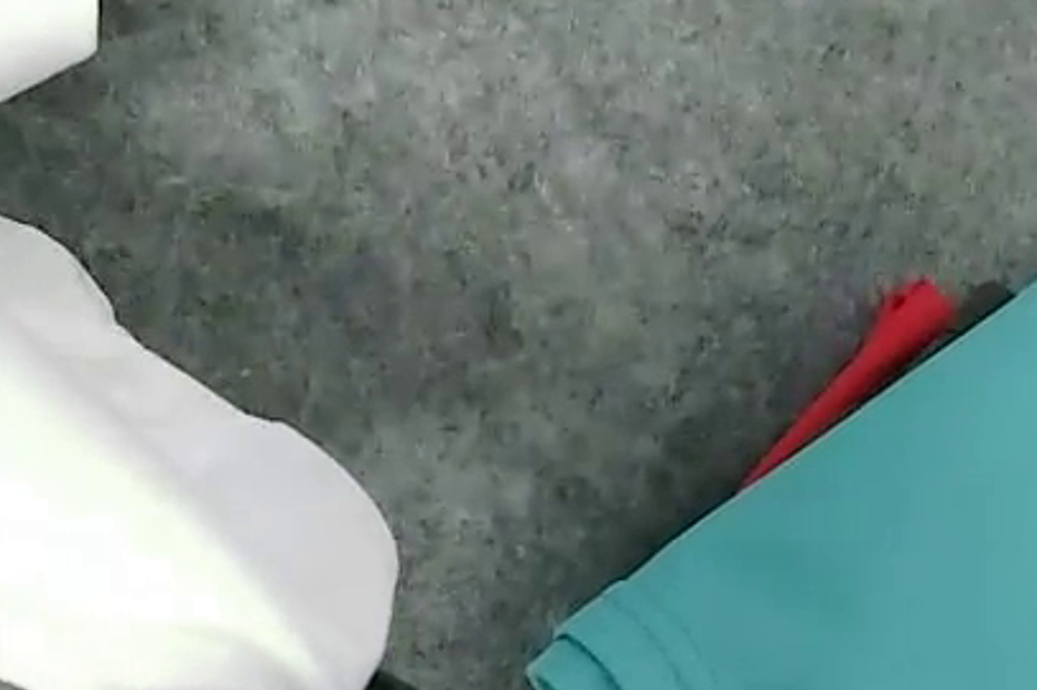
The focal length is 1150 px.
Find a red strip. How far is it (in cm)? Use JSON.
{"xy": [847, 385], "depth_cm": 27.9}
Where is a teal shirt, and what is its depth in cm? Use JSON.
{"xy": [910, 650], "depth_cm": 24.4}
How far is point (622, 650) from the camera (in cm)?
22.6
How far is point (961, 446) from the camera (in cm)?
24.6
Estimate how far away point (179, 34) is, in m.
0.252
